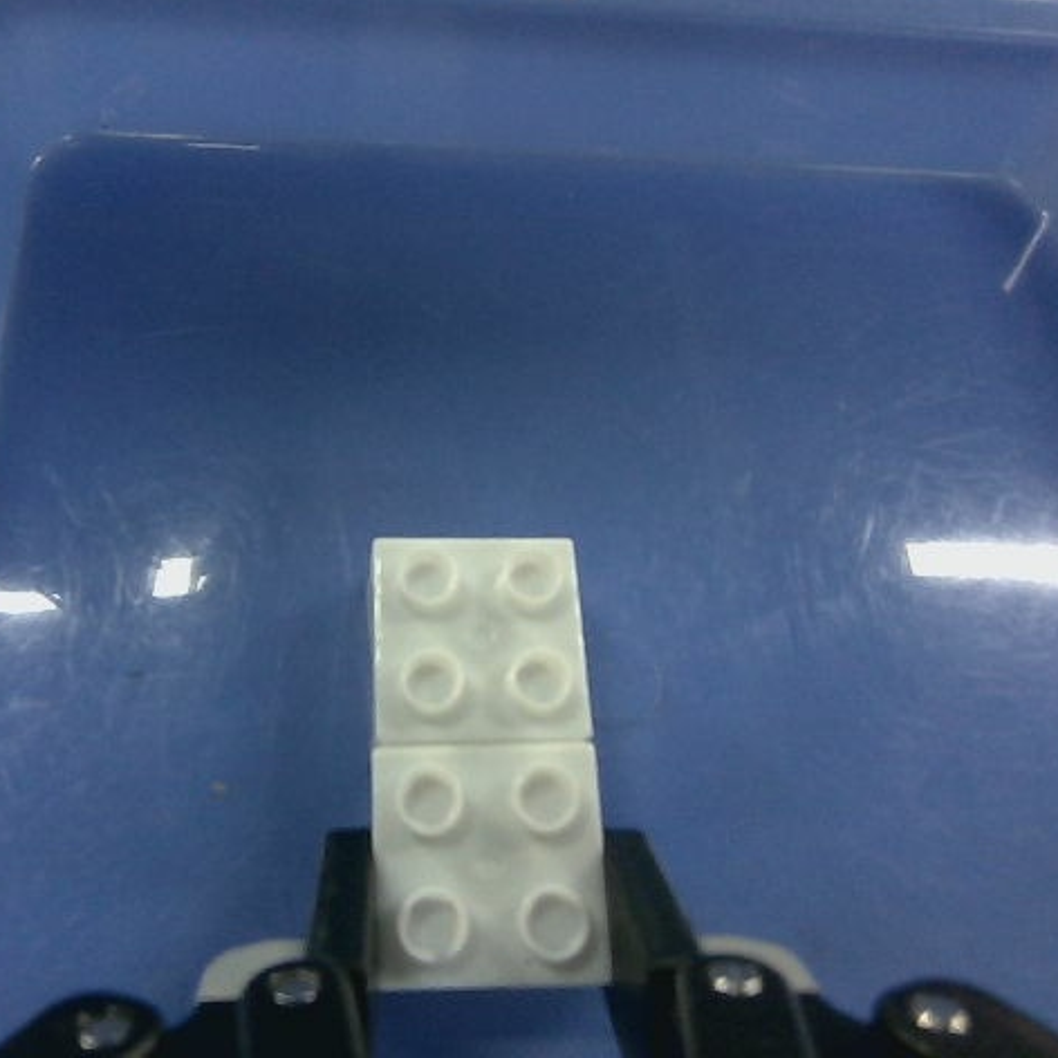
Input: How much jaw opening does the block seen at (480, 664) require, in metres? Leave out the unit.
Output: 0.03
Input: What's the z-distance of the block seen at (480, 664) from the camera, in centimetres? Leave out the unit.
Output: 16
